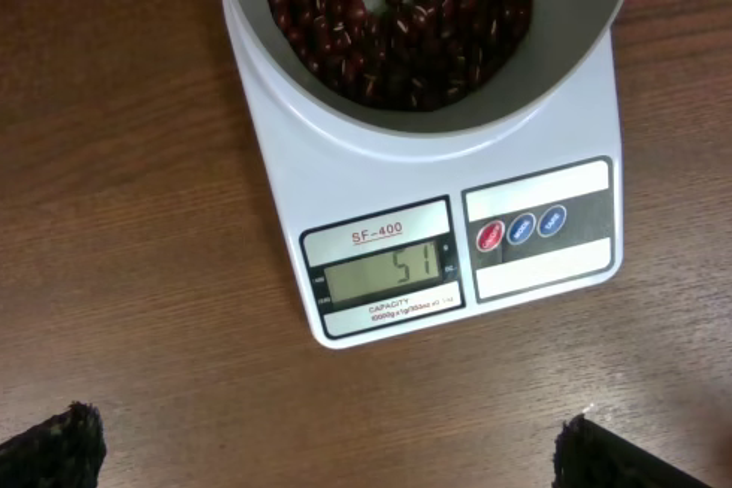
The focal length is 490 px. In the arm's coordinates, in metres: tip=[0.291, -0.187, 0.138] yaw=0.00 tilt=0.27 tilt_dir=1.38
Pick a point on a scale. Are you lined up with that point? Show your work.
Scale: at (448, 206)
Going straight down, the gripper lands at: (322, 288)
Offset right in the image ≈ 0.056 m
Offset up in the image ≈ 0.038 m
Image right, in the arm's axes = (cos(yaw), sin(yaw)) = (cos(0.00), sin(0.00)) = (1.000, 0.000)
Image up, in the arm's axes = (-sin(yaw), cos(yaw)) = (0.000, 1.000)
Move = offset right * image right + offset up * image up = 0.056 * (1.000, 0.000) + 0.038 * (0.000, 1.000) = (0.056, 0.038) m
New position = tip + move = (0.291, -0.187) + (0.056, 0.038) = (0.347, -0.149) m
Distance to move = sqrt(0.056^2 + 0.038^2) = 0.068 m
Lined up (within 0.02 m)? 0.068 >= 0.02, so no
